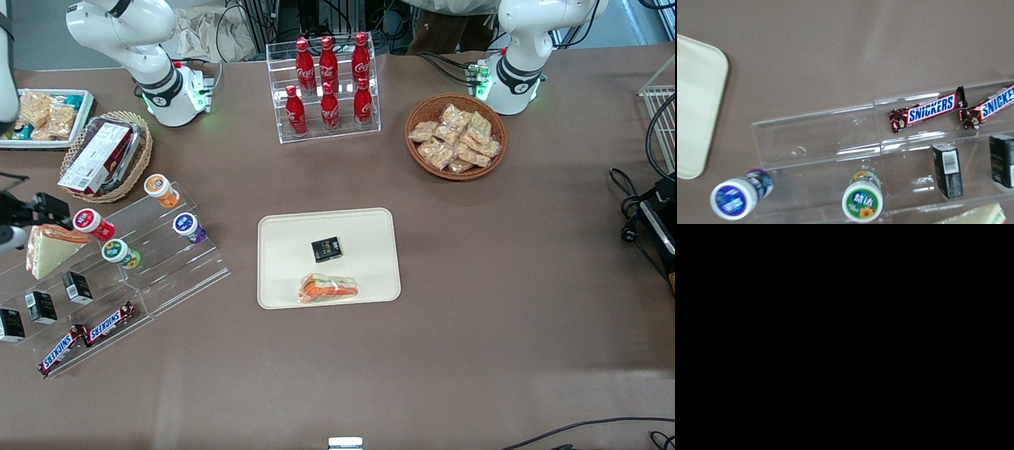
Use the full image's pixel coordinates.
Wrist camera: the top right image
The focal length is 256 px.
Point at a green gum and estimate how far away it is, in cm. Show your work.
Location: (862, 201)
Edges: (844, 195), (881, 195)
Apparent span = 881 - 844 = 37 px
Real span ≈ 5.0 cm
Distance = focal length · real span / apparent span = 256 · 5.0 / 37 = 34.6 cm
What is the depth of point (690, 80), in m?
0.486
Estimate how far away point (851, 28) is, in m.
0.471
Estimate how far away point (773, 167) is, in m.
0.503
